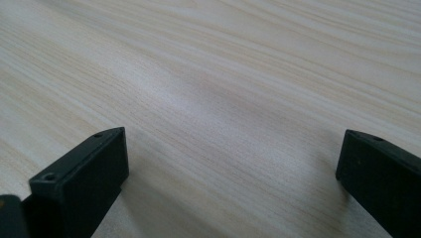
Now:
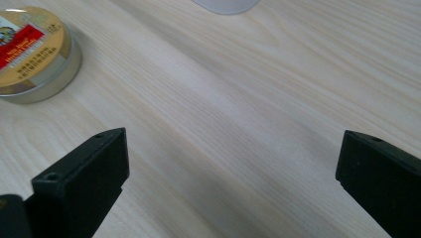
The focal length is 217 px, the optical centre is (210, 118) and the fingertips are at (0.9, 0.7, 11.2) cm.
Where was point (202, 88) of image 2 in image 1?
[106, 59]
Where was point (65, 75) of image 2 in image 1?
out of view
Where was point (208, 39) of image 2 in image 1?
[114, 8]
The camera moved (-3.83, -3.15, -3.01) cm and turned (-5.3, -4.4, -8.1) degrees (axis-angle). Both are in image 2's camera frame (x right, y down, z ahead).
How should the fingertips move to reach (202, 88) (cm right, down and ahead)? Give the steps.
In image 1: (106, 59)
Lens distortion: small
Corrected for the turn = (106, 59) rotated by (5.3, 4.4, 8.1) degrees = (133, 26)
Parallax in x = 133 - 202 = -69 px
Pixels from centre = 133 - 210 = -77 px
Depth = (focal length * move right - pixels from centre * move ahead) / parallax = (217 * (-3.83) - (-77) * (-3.01)) / (-69) = (-831.11 - 231.77) / (-69) = -1062.88 / (-69) = 15.4 cm
Right of the camera = (x - centre x) * depth / focal length = (202 - 210) * 15.4 / 217 = -0.6 cm
Down from the camera = (y - centre y) * depth / focal length = (88 - 118) * 15.4 / 217 = -2.1 cm
From the fingertips = (right, down, depth) - fingertips = (-0.6, -2.1, 15.4) - (0.9, 0.7, 11.2) = (-1.5, -2.8, 4.2) cm
Between the fingers? no
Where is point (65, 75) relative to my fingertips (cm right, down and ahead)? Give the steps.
In image 1: out of view, so can't triangulate
Depth ≈ 15.1 cm
Right of the camera = (x - centre x) * depth / focal length = (65 - 210) * 15.1 / 217 = -10.1 cm
Down from the camera = (y - centre y) * depth / focal length = (75 - 118) * 15.1 / 217 = -3.0 cm
From the fingertips = (right, down, depth) - fingertips = (-10.1, -3.0, 15.1) - (0.9, 0.7, 11.2) = (-11.0, -3.7, 3.9) cm
Between the fingers? no
